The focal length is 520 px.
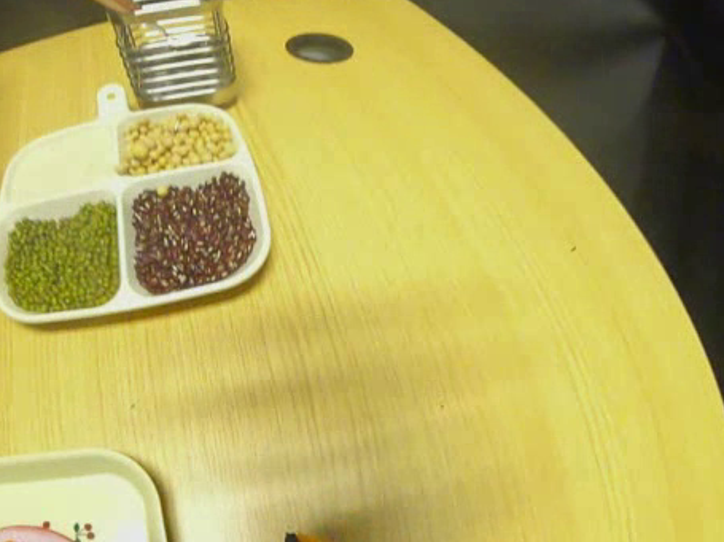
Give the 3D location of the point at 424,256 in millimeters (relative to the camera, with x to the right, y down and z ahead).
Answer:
(35, -9, 285)

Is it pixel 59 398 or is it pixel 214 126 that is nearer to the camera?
pixel 59 398

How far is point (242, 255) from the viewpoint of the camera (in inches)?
10.12

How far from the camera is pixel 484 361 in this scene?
253 mm

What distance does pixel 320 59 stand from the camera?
39.2cm

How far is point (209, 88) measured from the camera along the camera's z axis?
324 mm

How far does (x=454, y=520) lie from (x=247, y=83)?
0.350 metres

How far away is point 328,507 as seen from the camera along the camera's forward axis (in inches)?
7.91

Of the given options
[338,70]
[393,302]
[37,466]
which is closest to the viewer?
[37,466]

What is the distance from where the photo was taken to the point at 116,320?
0.775 ft

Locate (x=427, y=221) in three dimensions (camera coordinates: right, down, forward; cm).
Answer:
(4.0, -3.3, 30.0)

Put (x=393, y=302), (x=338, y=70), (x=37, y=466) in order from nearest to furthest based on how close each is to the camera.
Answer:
(x=37, y=466) → (x=393, y=302) → (x=338, y=70)

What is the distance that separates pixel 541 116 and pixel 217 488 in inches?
15.05

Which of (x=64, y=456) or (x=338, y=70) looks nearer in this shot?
(x=64, y=456)

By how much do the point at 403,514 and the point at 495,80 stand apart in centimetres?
38.2

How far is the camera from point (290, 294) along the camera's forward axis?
0.852 ft

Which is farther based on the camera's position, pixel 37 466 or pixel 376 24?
pixel 376 24

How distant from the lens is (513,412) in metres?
0.240

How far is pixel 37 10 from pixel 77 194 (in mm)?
275

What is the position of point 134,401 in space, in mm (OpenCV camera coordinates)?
(-104, 70, 213)

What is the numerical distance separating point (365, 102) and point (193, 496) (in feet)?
1.027

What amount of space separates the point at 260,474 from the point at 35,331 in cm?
14.7

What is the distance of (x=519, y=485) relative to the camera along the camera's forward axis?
0.721 feet
